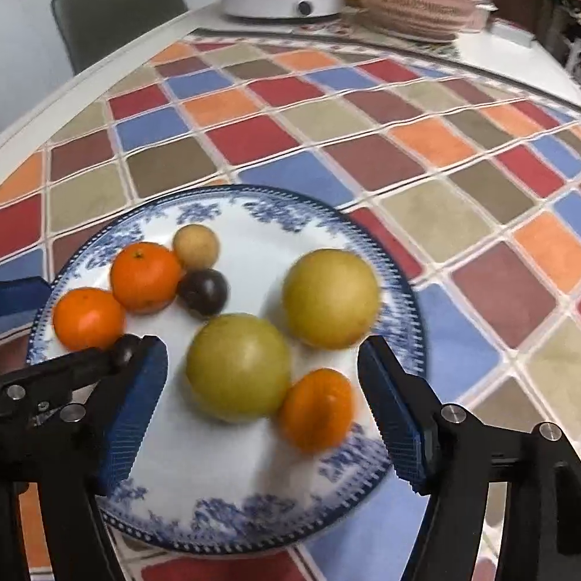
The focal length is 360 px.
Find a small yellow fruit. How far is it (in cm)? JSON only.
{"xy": [196, 246], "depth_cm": 19.8}
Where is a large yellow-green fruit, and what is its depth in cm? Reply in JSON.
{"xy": [330, 289], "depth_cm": 15.4}
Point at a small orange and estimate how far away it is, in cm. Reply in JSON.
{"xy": [317, 413], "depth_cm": 13.4}
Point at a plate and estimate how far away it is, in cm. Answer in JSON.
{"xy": [209, 487], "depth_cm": 13.2}
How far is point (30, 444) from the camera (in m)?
0.06
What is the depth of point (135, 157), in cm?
30.2
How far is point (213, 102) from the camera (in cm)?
36.1
